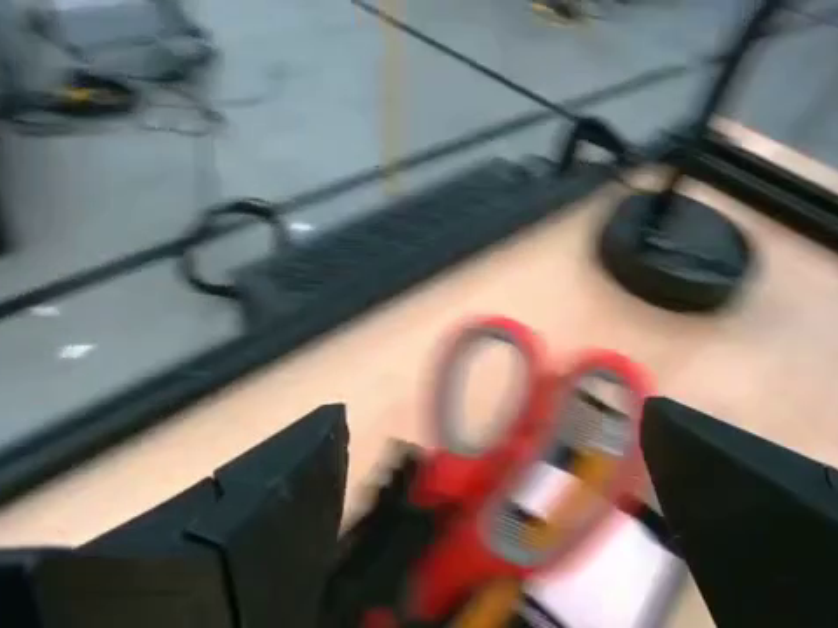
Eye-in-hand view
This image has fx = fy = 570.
Input: Along the approach axis only, how far from the fingertips to the red-handled steel scissors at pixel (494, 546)?
Output: 0.037m
Input: how much to move the arm left or right and up or down so it lines up with the red-handled steel scissors
Output: Right: 0.006m, down: 0.064m
